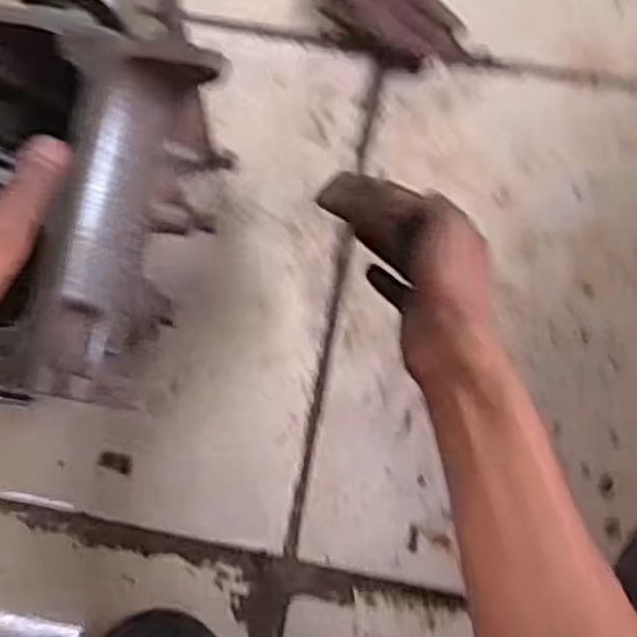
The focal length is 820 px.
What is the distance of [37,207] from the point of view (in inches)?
15.18

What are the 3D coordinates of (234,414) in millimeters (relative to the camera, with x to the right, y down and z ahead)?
(-64, 72, 617)

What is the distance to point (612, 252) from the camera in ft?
2.044

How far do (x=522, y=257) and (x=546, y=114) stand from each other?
0.116m

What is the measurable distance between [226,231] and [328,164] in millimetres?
96

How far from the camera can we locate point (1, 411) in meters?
0.603

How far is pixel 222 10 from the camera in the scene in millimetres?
658

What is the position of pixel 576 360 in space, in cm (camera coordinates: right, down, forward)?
(19.2, 3.1, 61.5)

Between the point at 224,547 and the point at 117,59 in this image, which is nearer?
the point at 117,59

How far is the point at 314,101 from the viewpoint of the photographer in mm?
646

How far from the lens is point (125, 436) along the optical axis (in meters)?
0.613

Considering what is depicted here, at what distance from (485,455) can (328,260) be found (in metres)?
0.255

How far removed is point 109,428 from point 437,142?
336mm

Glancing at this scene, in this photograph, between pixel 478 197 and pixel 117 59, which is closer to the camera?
pixel 117 59

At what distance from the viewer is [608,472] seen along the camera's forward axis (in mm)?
602

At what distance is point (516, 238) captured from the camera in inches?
24.52

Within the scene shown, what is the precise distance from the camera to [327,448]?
0.615 m

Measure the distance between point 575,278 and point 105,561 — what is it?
1.344 ft

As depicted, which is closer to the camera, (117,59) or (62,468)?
(117,59)

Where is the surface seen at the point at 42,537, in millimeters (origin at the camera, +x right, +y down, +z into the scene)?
(-205, 163, 607)

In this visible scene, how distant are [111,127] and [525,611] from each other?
1.078 ft
